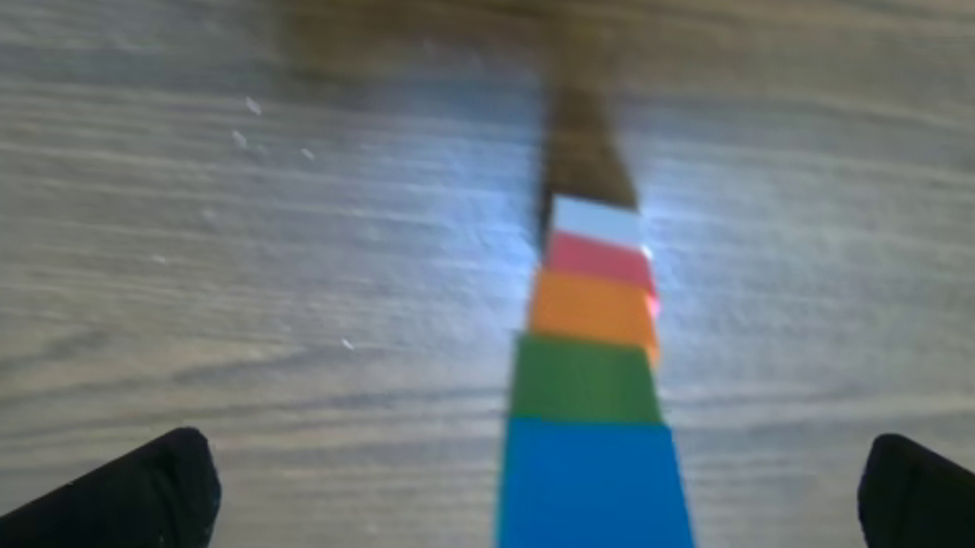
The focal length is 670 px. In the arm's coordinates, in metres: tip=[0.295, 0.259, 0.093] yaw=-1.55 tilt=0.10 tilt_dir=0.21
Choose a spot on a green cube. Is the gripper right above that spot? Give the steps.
Green cube: at (587, 379)
Going straight down, the gripper lands at: (542, 434)
Gap right in the image ≈ 0.008 m
Gap up in the image ≈ 0.000 m
Image right, in the arm's axes = (cos(yaw), sin(yaw)) = (cos(-1.55), sin(-1.55)) = (0.021, -1.000)
Image up, in the arm's axes = (-sin(yaw), cos(yaw)) = (1.000, 0.021)
Move = gap right × image right + gap up × image up = 0.008 × (0.021, -1.000) + 0.000 × (1.000, 0.021) = (0.000, -0.008) m
New position = tip + move = (0.295, 0.259) + (0.000, -0.008) = (0.295, 0.251) m
Distance to move = √(0.000² + (-0.008)²) = 0.008 m
Lined up (within 0.02 m)? 0.008 < 0.02, so yes
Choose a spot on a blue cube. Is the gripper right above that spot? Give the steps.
Blue cube: at (595, 498)
Going straight down, the gripper lands at: (542, 434)
Gap right in the image ≈ 0.008 m
Gap up in the image ≈ -0.004 m
Image right, in the arm's axes = (cos(yaw), sin(yaw)) = (cos(-1.55), sin(-1.55)) = (0.021, -1.000)
Image up, in the arm's axes = (-sin(yaw), cos(yaw)) = (1.000, 0.021)
Move = gap right × image right + gap up × image up = 0.008 × (0.021, -1.000) + (-0.004) × (1.000, 0.021) = (-0.004, -0.008) m
New position = tip + move = (0.295, 0.259) + (-0.004, -0.008) = (0.291, 0.251) m
Distance to move = √((-0.004)² + (-0.008)²) = 0.009 m
Lined up (within 0.02 m)? 0.009 < 0.02, so yes
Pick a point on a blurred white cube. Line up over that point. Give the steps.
Blurred white cube: at (595, 216)
Going straight down, the gripper lands at: (542, 434)
Gap right in the image ≈ 0.012 m
Gap up in the image ≈ 0.005 m
Image right, in the arm's axes = (cos(yaw), sin(yaw)) = (cos(-1.55), sin(-1.55)) = (0.021, -1.000)
Image up, in the arm's axes = (-sin(yaw), cos(yaw)) = (1.000, 0.021)
Move = gap right × image right + gap up × image up = 0.012 × (0.021, -1.000) + 0.005 × (1.000, 0.021) = (0.005, -0.012) m
New position = tip + move = (0.295, 0.259) + (0.005, -0.012) = (0.300, 0.247) m
Distance to move = √(0.005² + (-0.012)²) = 0.013 m
Already lined up (within 0.02 m)? 0.013 < 0.02, so yes
